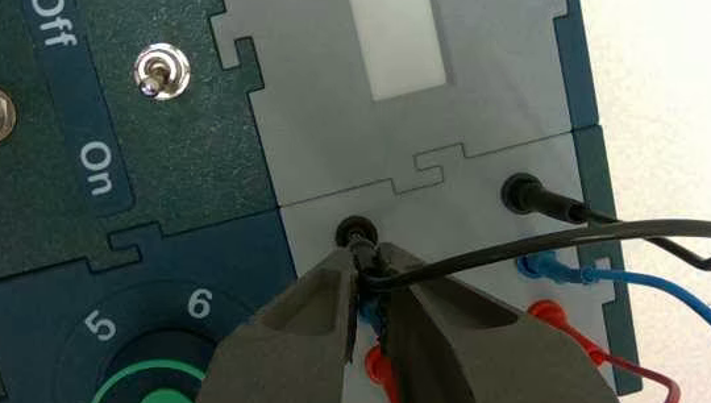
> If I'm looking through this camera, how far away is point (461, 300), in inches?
Around 4.0 inches.
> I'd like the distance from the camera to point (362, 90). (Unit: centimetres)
Roughly 17.4 centimetres from the viewpoint.
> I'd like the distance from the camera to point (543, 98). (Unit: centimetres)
Estimated at 18.1 centimetres.
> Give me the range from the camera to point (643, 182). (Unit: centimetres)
Roughly 28.7 centimetres from the viewpoint.
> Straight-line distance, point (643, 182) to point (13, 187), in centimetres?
Just about 27.7 centimetres.
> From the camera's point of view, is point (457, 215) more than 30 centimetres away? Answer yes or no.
No.
